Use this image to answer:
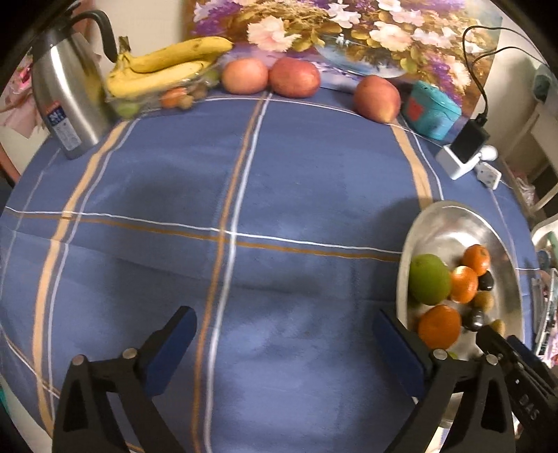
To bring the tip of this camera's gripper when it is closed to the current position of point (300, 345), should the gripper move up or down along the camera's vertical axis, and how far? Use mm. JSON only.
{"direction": "down", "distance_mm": 37}

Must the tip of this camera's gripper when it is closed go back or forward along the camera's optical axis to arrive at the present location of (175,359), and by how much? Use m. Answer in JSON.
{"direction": "back", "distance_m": 0.053}

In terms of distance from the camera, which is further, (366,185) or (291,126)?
(291,126)

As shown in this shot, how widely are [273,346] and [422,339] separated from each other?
118 millimetres

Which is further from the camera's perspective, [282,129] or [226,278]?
[282,129]

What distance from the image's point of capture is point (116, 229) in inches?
6.37

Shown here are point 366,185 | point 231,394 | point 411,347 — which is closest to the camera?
point 411,347

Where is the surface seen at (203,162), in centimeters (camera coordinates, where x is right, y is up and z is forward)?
(-8.2, 8.6, 20.0)

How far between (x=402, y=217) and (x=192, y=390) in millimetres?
240

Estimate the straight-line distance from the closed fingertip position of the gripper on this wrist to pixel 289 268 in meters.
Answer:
0.037

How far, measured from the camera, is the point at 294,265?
0.541ft

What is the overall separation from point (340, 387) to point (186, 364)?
0.114 metres

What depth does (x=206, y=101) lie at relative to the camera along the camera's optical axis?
252 mm

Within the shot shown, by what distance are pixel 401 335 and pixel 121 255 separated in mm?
213

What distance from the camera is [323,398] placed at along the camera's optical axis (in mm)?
124

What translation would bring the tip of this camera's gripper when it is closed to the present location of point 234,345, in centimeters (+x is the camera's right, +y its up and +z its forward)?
(-3.3, -3.6, 0.6)

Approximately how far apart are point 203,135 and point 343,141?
16.8 cm

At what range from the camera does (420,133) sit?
276mm

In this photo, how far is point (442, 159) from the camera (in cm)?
24.0

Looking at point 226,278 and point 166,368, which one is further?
point 226,278

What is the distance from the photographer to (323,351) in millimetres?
139

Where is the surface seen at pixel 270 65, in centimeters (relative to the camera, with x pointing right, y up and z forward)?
(-1.9, 30.2, 26.5)

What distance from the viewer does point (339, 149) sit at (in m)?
0.221

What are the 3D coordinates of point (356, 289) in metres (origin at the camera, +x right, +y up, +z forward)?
(0.058, -0.035, 0.160)

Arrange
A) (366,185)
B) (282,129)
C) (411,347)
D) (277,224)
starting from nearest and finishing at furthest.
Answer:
(411,347) → (277,224) → (366,185) → (282,129)

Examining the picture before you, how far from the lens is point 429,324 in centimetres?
13.1

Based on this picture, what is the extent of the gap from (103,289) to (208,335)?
0.360ft
